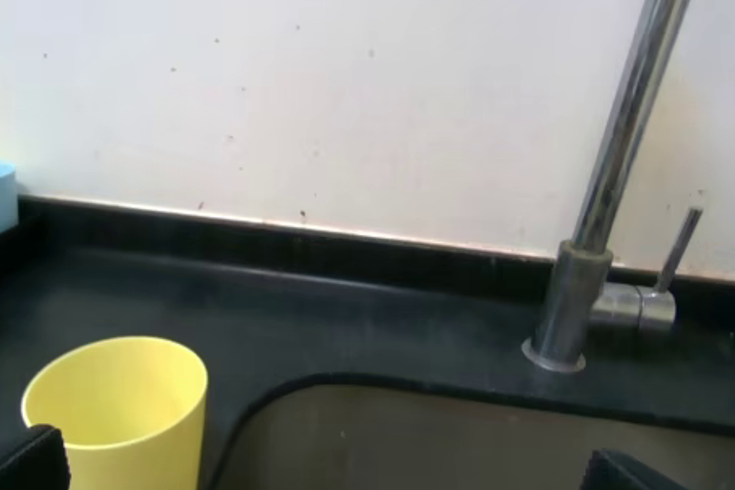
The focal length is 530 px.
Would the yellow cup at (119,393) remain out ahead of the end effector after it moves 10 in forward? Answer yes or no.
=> No.
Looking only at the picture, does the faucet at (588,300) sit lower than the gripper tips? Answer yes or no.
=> No.
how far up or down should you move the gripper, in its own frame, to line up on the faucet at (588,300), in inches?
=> Down: 4.8 in.
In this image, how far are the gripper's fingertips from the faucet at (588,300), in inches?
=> 13.5 in.
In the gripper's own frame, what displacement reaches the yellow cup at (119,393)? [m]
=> Left: 0.108 m, then down: 0.107 m, then forward: 0.137 m.
